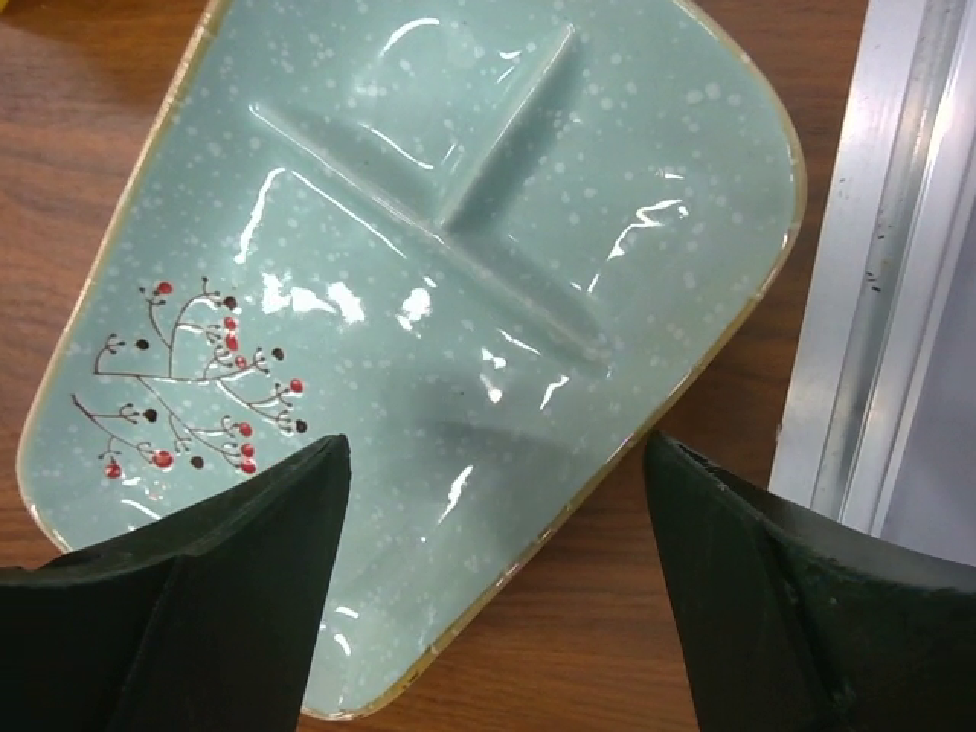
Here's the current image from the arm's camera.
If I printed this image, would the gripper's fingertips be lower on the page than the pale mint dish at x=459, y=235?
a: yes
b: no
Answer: a
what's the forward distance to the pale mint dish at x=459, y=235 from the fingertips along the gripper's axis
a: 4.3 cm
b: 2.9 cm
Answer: a
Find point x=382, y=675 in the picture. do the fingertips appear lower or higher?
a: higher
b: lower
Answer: a
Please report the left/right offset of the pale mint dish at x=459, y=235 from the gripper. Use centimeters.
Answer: left by 0.9 cm
